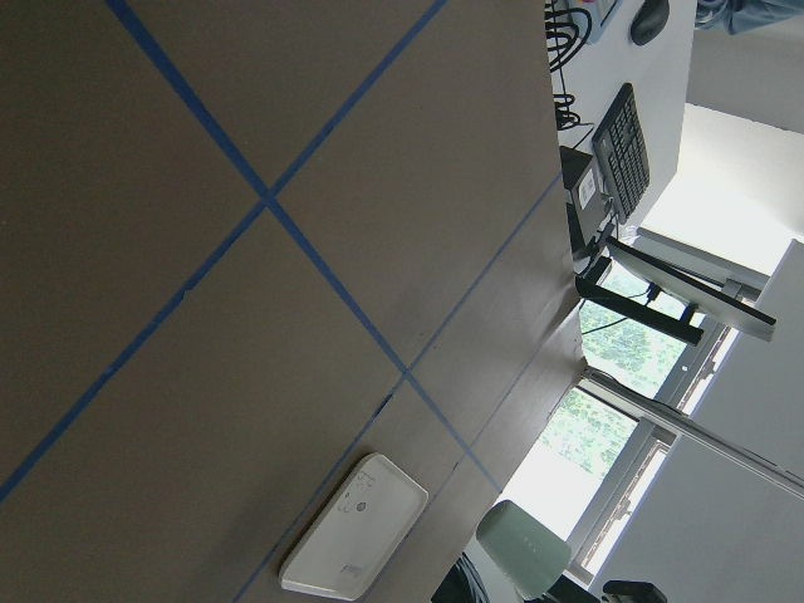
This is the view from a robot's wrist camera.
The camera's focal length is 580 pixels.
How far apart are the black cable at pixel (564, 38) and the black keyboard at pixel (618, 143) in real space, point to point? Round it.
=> 50 centimetres
